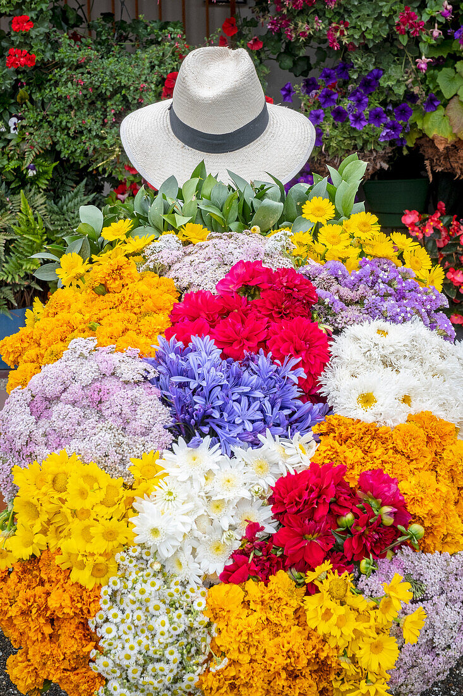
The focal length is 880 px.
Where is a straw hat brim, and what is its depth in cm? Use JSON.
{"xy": [242, 162], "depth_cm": 154.3}
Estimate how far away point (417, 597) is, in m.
0.924
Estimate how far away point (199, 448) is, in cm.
96.8
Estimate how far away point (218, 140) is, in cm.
151.0
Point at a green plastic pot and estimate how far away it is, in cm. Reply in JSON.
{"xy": [395, 198], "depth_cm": 217.9}
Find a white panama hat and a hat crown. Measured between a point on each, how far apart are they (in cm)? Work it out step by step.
White panama hat: at (216, 124), depth ~ 149.4 cm
Hat crown: at (218, 90), depth ~ 147.2 cm
Difference across the image ~ 5.3 cm
Depth difference = 149.4 - 147.2 = 2.2 cm
Distance = sqrt(difference across the image**2 + depth difference**2) = sqrt(5.3**2 + 2.2**2) = 5.7 cm
